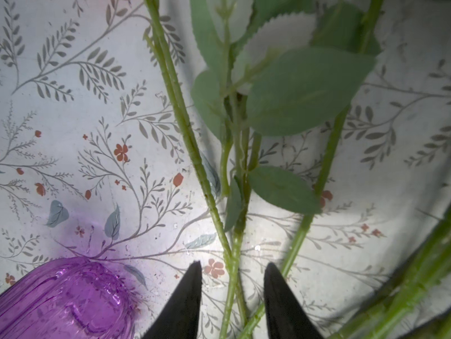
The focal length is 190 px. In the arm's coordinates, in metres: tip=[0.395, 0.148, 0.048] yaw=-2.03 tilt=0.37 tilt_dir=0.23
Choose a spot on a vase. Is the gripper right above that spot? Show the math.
Vase: at (60, 296)
Where the gripper would land: (243, 234)
Gap right in the picture ≈ -0.154 m
Gap up in the picture ≈ -0.065 m
Picture right, in the arm's axes = (cos(yaw), sin(yaw)) = (cos(-2.03), sin(-2.03)) = (-0.443, -0.896)
Picture up, in the arm's axes = (-sin(yaw), cos(yaw)) = (0.896, -0.443)
Move = gap right × picture right + gap up × picture up = -0.154 × (-0.443, -0.896) + (-0.065) × (0.896, -0.443) = (0.010, 0.167) m
Goal = tip + move = (0.395, 0.148) + (0.010, 0.167) = (0.405, 0.315) m
Length of the move = √(0.010² + 0.167²) = 0.167 m
Lined up (within 0.02 m)? 0.167 ≥ 0.02, so no
